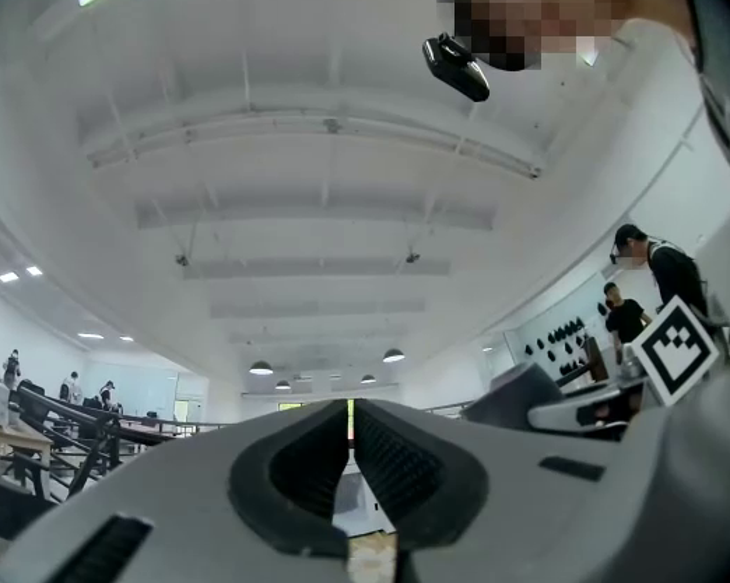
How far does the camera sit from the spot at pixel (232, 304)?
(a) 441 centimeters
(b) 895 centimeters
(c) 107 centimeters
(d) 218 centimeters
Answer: (a) 441 centimeters
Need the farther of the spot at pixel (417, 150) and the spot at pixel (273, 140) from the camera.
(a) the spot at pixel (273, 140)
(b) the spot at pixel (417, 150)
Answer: (b) the spot at pixel (417, 150)
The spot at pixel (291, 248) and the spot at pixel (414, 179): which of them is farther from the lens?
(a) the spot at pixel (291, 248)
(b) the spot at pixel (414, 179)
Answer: (a) the spot at pixel (291, 248)
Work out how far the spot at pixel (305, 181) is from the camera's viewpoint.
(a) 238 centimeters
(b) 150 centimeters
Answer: (a) 238 centimeters
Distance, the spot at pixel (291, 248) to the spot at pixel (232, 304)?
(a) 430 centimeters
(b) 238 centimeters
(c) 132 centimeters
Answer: (b) 238 centimeters
